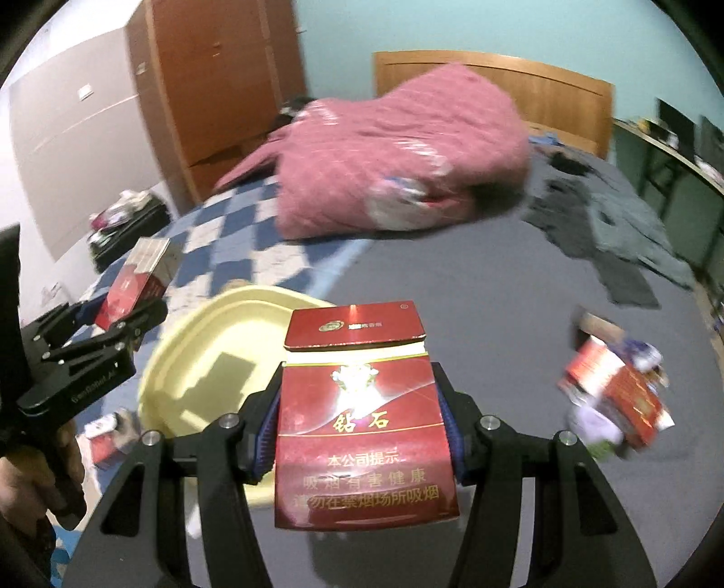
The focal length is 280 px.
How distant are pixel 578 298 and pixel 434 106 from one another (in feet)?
1.535

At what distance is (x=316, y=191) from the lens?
0.432 metres

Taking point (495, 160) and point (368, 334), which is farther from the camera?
point (495, 160)

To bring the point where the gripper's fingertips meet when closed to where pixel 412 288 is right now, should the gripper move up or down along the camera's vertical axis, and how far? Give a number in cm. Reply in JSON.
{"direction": "up", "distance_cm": 5.3}

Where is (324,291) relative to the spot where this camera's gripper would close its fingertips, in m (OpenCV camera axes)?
(-0.052, -0.049, 0.276)

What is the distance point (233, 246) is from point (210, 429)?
1.750 ft

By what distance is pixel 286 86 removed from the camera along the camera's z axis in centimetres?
141.9

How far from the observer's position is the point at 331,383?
9.6 centimetres

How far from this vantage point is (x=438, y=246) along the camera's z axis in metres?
0.458

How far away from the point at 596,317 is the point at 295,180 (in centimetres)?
49.3

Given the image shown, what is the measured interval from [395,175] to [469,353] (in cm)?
28.4

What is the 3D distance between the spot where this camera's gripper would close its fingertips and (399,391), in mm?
39

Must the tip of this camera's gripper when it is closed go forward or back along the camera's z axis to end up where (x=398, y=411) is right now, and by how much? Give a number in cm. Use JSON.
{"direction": "back", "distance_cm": 4.2}

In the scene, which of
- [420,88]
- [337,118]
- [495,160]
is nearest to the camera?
[495,160]

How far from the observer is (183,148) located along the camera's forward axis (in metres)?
1.062

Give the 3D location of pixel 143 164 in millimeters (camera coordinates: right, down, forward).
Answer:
(-1330, -835, 1179)

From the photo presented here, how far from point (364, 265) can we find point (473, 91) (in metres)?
0.467

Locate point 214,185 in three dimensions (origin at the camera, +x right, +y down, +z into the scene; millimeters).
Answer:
(-808, -642, 1318)

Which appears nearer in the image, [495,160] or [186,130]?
[495,160]

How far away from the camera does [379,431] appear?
0.270 ft

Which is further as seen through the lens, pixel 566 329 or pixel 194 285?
pixel 194 285

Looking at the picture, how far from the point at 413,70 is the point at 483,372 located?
1.648 meters

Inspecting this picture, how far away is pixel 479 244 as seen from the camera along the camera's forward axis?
452mm

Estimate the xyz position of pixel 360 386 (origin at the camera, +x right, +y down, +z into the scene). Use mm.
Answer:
(1, 30, 95)

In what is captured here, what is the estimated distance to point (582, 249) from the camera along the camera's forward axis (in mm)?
393

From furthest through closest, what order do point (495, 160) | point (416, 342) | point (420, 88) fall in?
1. point (420, 88)
2. point (495, 160)
3. point (416, 342)

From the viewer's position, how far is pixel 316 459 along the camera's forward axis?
0.076 meters
